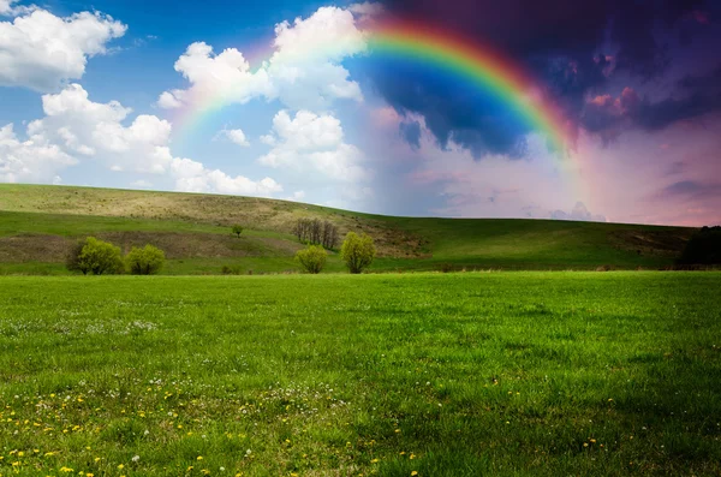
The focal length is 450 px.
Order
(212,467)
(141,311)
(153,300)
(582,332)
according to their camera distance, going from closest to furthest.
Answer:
(212,467) → (582,332) → (141,311) → (153,300)

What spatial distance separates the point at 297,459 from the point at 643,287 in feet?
106

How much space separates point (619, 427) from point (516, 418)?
1683 mm

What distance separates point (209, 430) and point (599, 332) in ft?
44.0

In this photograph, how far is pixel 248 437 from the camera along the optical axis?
755 cm

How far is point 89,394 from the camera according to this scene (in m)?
9.86

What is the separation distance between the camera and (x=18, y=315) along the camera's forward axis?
2175cm

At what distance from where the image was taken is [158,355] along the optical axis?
1327 cm

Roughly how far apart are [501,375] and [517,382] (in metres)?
0.70

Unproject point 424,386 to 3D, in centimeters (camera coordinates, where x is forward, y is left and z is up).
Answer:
(1018, -146, -335)

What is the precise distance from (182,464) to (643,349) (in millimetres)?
12677

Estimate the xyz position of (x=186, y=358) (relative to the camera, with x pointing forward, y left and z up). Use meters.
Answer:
(12.79, 4.95, -3.42)

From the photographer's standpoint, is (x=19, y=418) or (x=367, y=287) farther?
(x=367, y=287)

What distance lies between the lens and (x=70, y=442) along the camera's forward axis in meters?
7.40

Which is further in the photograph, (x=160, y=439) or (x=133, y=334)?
(x=133, y=334)

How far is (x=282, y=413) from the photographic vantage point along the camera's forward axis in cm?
874

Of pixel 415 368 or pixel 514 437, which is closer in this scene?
pixel 514 437

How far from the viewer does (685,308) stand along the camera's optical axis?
21094 millimetres

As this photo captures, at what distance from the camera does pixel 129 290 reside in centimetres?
3869

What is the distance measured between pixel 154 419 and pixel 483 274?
4693 centimetres

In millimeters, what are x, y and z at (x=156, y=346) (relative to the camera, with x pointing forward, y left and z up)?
(14555, 6602, -3506)

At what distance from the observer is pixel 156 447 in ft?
23.7

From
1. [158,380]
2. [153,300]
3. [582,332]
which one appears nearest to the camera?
[158,380]
